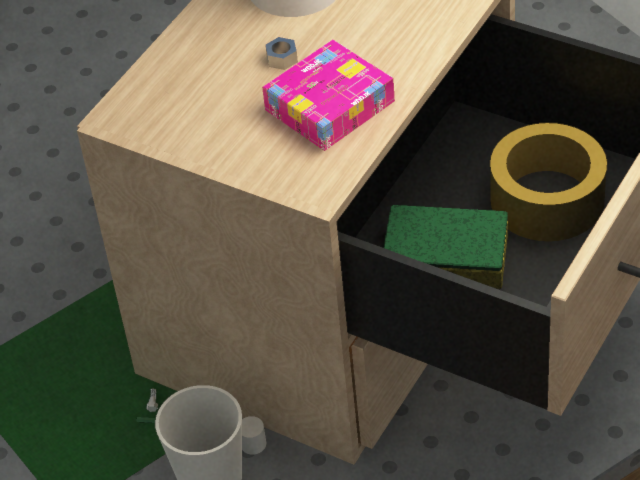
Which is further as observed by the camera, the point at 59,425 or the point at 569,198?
the point at 59,425

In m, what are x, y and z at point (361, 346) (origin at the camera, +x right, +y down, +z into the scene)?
(0.036, 0.094, 1.564)

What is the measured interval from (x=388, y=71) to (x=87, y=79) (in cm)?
62.3

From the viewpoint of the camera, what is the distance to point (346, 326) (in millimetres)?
1539

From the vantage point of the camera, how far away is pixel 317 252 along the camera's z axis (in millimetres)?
1468

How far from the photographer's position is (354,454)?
5.460ft

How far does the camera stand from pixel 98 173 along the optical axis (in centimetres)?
155.4

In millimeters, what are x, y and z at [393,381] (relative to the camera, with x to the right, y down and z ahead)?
(68, 132, 1659)

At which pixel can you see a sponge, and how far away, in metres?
(452, 240), 1.578 metres

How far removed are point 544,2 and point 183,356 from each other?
69.3cm

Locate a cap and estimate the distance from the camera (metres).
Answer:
(253,435), 1.672 metres

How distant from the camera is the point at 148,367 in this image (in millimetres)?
1746

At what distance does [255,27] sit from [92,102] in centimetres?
49.1

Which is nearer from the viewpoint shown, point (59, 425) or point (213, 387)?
point (213, 387)

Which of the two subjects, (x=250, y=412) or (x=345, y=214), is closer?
(x=345, y=214)

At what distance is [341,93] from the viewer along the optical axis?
1492 millimetres

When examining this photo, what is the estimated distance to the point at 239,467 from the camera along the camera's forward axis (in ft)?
5.332

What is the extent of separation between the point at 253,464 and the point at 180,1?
701mm

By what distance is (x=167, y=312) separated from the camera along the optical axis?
5.433 feet
